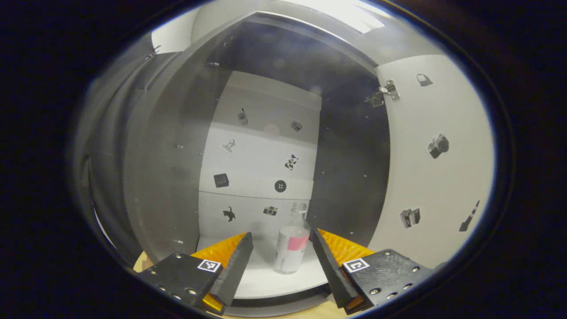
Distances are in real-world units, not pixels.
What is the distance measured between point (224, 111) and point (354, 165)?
41.2 centimetres

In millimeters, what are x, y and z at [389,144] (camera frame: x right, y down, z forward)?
(226, -42, 236)

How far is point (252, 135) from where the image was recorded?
1.372ft

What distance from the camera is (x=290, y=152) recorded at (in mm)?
464

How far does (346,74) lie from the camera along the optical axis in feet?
0.991

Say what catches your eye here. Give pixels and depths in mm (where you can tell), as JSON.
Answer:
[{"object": "white cabinet floor", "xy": [266, 279]}, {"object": "bottle", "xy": [291, 241], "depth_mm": 223}]

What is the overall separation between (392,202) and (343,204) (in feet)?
0.479

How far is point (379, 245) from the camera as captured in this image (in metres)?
0.189

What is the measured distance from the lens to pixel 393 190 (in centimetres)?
20.8

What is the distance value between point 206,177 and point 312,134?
390mm

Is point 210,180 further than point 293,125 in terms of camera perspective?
No

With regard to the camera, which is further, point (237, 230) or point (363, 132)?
point (237, 230)

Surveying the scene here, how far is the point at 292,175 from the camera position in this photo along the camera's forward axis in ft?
1.500

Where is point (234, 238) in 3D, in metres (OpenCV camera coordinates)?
(-0.049, 0.090, 0.120)

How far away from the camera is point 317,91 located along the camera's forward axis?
472 millimetres

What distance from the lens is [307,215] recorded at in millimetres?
471

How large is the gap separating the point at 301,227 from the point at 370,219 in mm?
158
